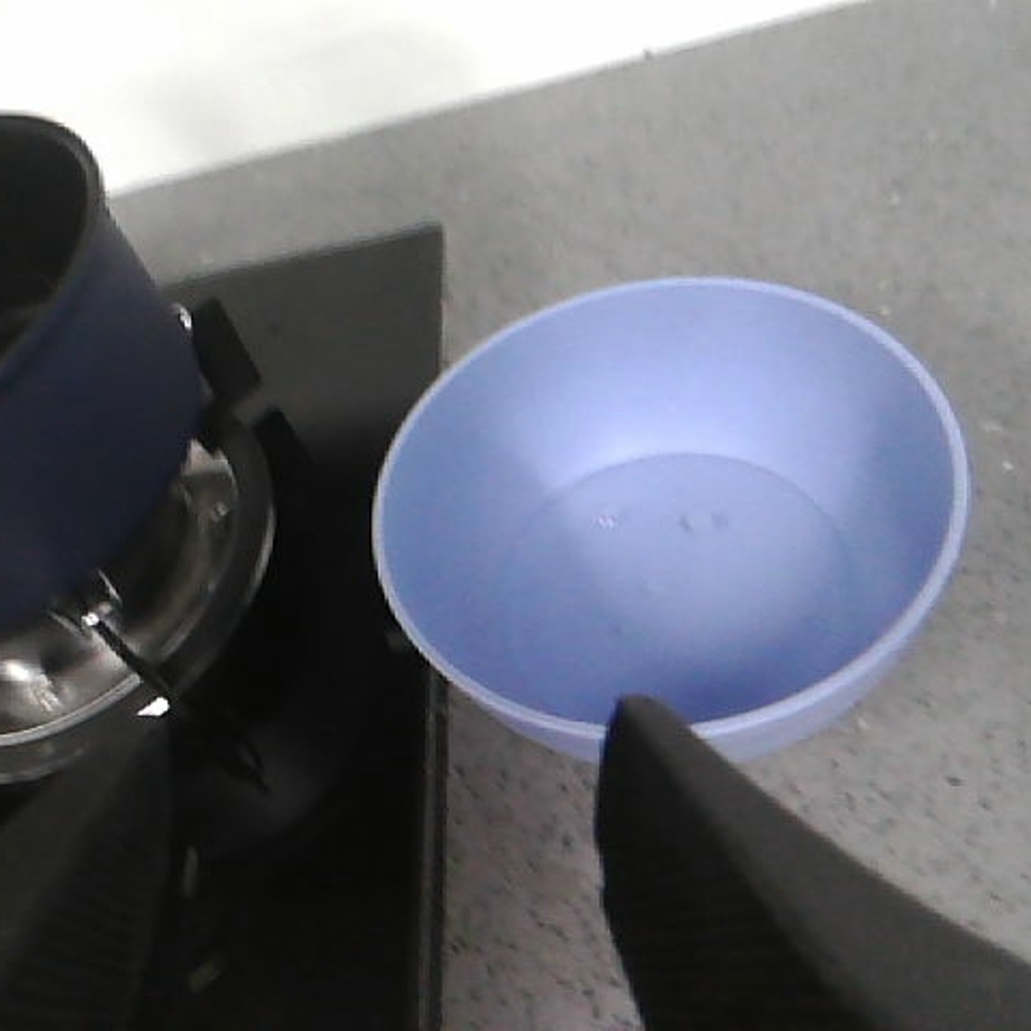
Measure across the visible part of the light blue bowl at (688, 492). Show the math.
Real span ≈ 14.5 cm
Edges: (374, 519), (965, 519)
Span in pixels = 965 - 374 = 591 px
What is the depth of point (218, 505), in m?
0.402
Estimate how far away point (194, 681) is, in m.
0.361
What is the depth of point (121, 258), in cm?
32.0
